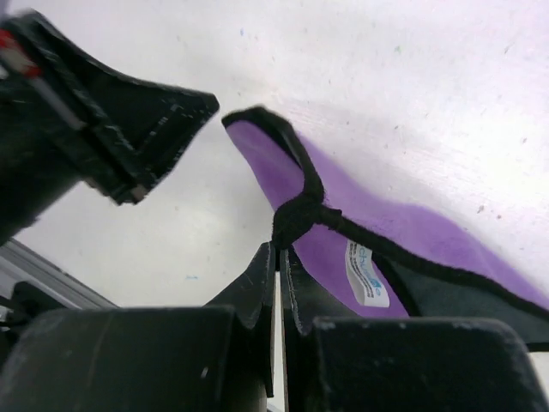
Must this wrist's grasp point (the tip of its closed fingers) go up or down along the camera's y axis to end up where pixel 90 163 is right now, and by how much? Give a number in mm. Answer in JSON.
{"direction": "up", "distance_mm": 42}

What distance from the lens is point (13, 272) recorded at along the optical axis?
1.495ft

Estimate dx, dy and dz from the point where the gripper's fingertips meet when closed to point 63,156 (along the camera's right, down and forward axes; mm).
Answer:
(-106, -45, 16)

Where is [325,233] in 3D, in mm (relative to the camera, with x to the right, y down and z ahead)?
(42, 21, 325)

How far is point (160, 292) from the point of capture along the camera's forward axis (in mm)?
393

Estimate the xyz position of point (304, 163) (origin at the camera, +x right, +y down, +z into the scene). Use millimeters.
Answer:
(21, -45, 320)

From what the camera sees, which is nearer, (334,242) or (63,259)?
(334,242)

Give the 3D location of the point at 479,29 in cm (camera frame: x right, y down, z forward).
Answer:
(16.7, -15.3, 28.1)

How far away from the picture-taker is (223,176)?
1.186 feet

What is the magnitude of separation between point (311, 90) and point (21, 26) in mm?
238

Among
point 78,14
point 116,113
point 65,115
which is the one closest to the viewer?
point 65,115

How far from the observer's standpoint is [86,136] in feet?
0.553

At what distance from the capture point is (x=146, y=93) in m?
0.193

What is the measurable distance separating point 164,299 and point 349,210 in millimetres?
237

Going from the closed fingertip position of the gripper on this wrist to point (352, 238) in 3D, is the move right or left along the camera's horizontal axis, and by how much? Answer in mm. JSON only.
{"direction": "right", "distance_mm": 67}

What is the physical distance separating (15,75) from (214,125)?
229 millimetres

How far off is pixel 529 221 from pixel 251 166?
25.3cm

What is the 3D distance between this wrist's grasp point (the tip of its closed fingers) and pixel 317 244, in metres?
0.184

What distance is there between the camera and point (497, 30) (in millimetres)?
277

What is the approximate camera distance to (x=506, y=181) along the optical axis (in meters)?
0.279

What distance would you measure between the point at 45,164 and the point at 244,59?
24.3cm

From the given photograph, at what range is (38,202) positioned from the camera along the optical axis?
16.7 centimetres

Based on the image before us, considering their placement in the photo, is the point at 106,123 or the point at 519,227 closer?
the point at 106,123

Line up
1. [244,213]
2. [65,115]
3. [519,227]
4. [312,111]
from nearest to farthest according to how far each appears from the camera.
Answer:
[65,115]
[519,227]
[312,111]
[244,213]

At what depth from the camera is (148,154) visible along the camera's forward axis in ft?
0.664

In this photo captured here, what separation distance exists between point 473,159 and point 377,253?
11.5cm

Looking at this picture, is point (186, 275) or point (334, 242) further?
point (186, 275)
